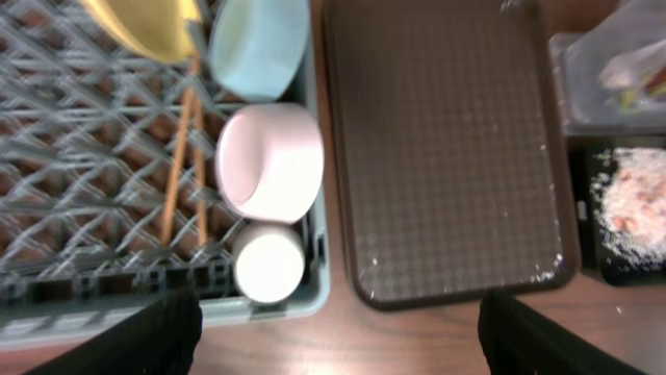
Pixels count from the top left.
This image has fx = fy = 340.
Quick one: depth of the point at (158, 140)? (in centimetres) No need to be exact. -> Looks like 37 cm.
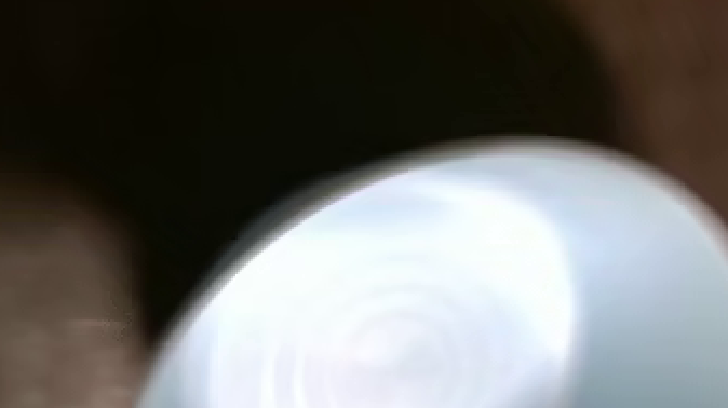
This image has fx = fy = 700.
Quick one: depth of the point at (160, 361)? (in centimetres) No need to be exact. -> Looks like 14 cm.
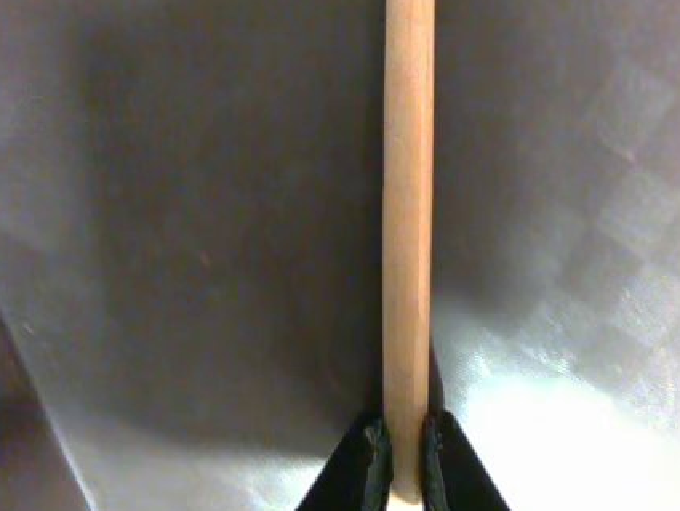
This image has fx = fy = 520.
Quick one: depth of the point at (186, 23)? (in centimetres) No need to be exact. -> Looks like 8 cm.
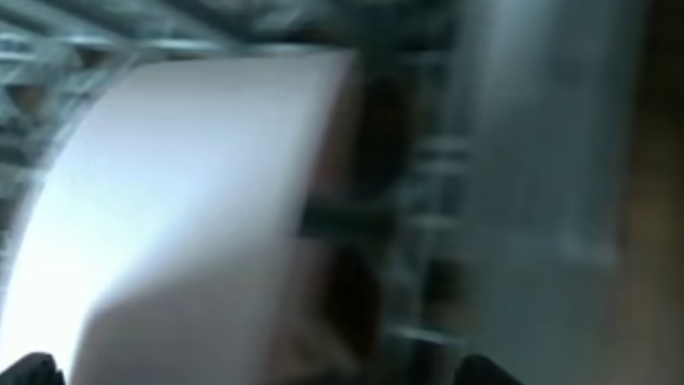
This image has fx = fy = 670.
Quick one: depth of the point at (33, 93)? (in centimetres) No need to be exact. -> Looks like 27 cm.
